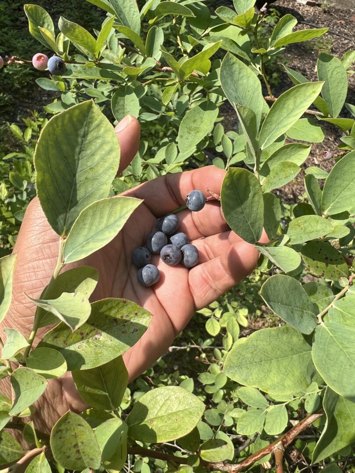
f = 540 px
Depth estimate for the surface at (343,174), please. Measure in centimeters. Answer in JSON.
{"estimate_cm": 33.7}

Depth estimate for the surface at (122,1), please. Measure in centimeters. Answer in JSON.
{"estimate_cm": 39.5}

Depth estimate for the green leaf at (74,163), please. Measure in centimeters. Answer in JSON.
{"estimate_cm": 29.1}

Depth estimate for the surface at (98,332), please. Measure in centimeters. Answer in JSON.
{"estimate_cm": 29.9}

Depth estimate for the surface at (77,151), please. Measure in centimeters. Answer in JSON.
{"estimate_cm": 29.0}

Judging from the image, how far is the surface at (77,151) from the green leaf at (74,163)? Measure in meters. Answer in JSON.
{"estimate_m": 0.007}

